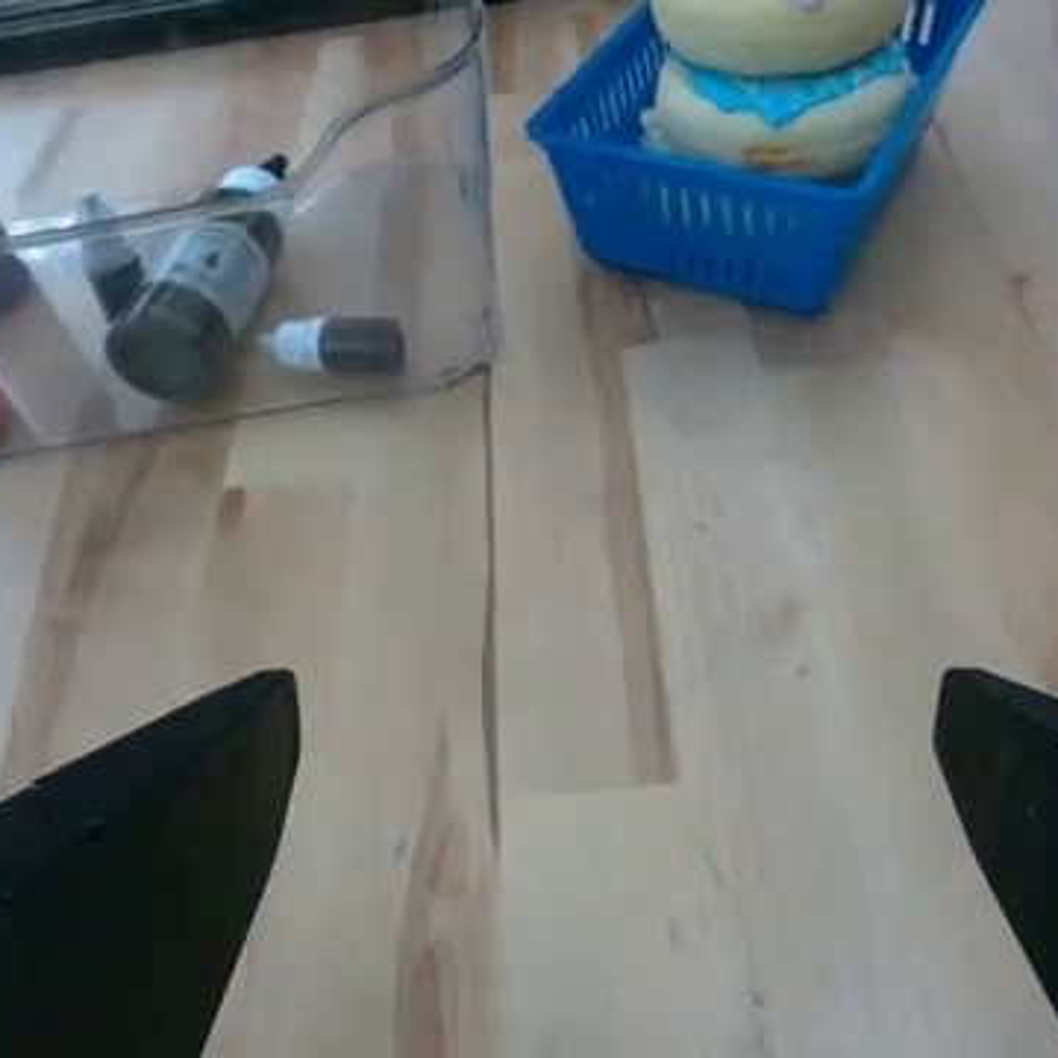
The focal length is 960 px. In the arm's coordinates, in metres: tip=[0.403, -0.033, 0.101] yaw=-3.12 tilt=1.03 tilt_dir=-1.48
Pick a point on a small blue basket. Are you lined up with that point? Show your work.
Small blue basket: pixel (753, 236)
Where the gripper would land if lowered vertically: (651, 974)
Gap right in the image: about 0.048 m
Gap up in the image: about 0.206 m
Image right, in the arm's axes = (cos(yaw), sin(yaw)) = (cos(-3.12), sin(-3.12)) = (-1.000, -0.022)
Image up, in the arm's axes = (-sin(yaw), cos(yaw)) = (0.022, -1.000)
Move = gap right * image right + gap up * image up = 0.048 * (-1.000, -0.022) + 0.206 * (0.022, -1.000) = (-0.043, -0.207) m
Goal = tip + move = (0.403, -0.033) + (-0.043, -0.207) = (0.360, -0.240) m
Length of the move = sqrt((-0.043)^2 + (-0.207)^2) = 0.211 m
Lined up (within 0.02 m)? 0.211 >= 0.02, so no
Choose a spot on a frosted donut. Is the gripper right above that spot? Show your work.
Frosted donut: pixel (800, 127)
Where the gripper would land if lowered vertically: (651, 974)
Gap right in the image: about 0.064 m
Gap up in the image: about 0.224 m
Image right, in the arm's axes = (cos(yaw), sin(yaw)) = (cos(-3.12), sin(-3.12)) = (-1.000, -0.022)
Image up, in the arm's axes = (-sin(yaw), cos(yaw)) = (0.022, -1.000)
Move = gap right * image right + gap up * image up = 0.064 * (-1.000, -0.022) + 0.224 * (0.022, -1.000) = (-0.059, -0.225) m
Goal = tip + move = (0.403, -0.033) + (-0.059, -0.225) = (0.344, -0.258) m
Length of the move = sqrt((-0.059)^2 + (-0.225)^2) = 0.233 m
Lined up (within 0.02 m)? 0.233 >= 0.02, so no
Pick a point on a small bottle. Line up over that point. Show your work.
Small bottle: pixel (330, 342)
Where the gripper would land if lowered vertically: (651, 974)
Gap right in the image: about -0.087 m
Gap up in the image: about 0.183 m
Image right, in the arm's axes = (cos(yaw), sin(yaw)) = (cos(-3.12), sin(-3.12)) = (-1.000, -0.022)
Image up, in the arm's axes = (-sin(yaw), cos(yaw)) = (0.022, -1.000)
Move = gap right * image right + gap up * image up = -0.087 * (-1.000, -0.022) + 0.183 * (0.022, -1.000) = (0.091, -0.181) m
Goal = tip + move = (0.403, -0.033) + (0.091, -0.181) = (0.494, -0.214) m
Length of the move = sqrt(0.091^2 + (-0.181)^2) = 0.203 m
Lined up already (within 0.02 m)? 0.203 >= 0.02, so no
